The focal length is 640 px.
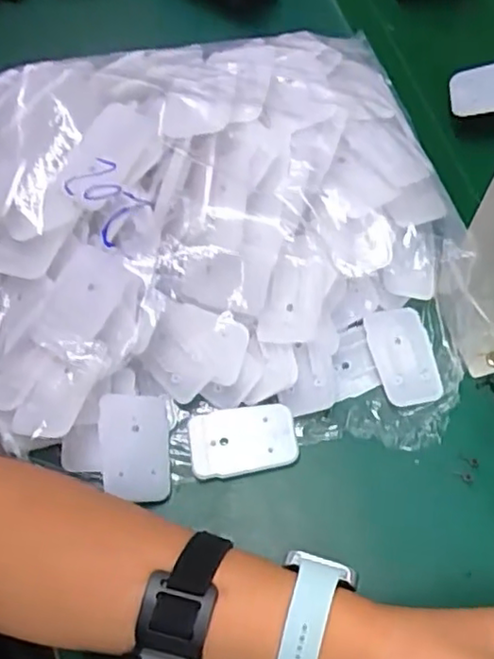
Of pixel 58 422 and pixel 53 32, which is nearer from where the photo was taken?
pixel 58 422

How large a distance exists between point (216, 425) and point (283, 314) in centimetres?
8.5

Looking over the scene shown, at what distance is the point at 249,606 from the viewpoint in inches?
12.16

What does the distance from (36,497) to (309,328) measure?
0.19 m

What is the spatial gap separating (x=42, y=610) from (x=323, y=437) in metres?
0.20

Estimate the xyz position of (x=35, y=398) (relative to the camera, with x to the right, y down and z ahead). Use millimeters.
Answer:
(-128, 43, 395)

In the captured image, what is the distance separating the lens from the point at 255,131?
1.435ft

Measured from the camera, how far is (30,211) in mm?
413

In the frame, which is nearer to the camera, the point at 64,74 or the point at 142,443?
the point at 142,443

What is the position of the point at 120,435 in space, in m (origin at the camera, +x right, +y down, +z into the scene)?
(-0.080, 0.068, 0.406)

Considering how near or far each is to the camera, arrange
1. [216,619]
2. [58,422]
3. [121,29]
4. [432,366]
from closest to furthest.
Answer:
1. [216,619]
2. [58,422]
3. [432,366]
4. [121,29]

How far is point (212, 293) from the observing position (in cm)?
42.8

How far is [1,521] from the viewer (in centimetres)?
32.6

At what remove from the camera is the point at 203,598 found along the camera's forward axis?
1.016 ft

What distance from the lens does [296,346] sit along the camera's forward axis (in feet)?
1.37

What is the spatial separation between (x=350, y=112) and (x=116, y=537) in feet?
1.00

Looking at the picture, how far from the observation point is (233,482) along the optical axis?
0.40 metres

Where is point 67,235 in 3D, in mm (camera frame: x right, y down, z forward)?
(-115, -58, 434)

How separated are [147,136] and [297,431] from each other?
21.5 centimetres

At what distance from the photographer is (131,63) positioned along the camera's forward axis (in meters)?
0.45

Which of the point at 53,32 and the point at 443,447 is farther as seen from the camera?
the point at 53,32

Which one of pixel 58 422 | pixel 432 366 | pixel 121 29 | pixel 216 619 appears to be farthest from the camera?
pixel 121 29

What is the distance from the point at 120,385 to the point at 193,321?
0.06m
